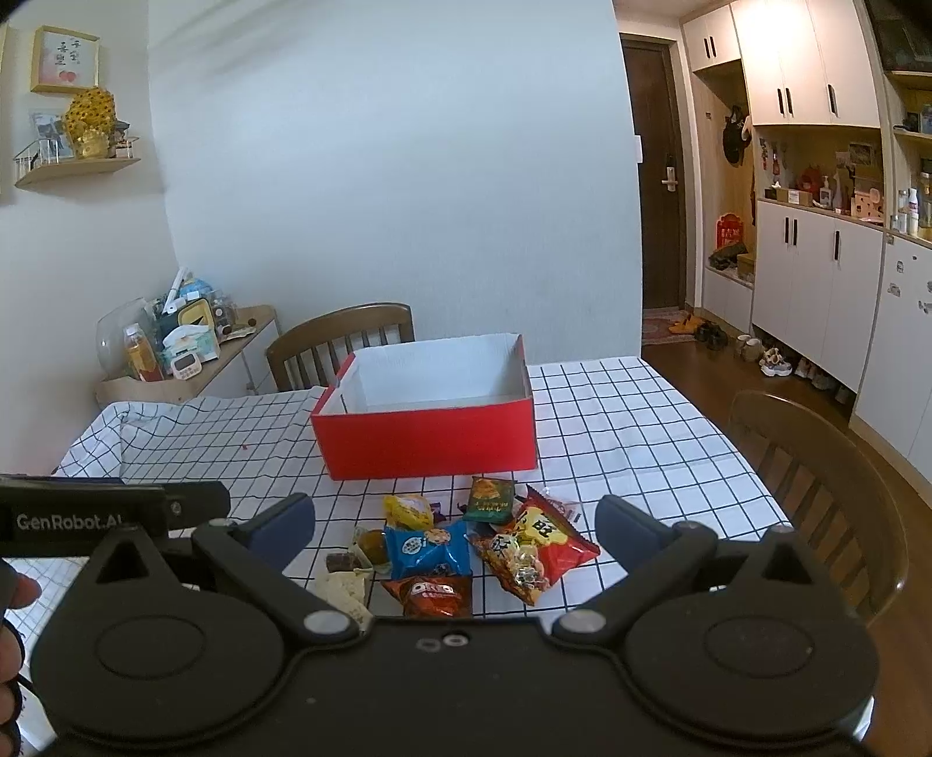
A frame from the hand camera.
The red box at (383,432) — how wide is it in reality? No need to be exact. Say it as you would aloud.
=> twenty-seven centimetres
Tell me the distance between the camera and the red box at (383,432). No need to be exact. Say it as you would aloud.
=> fifty-three centimetres
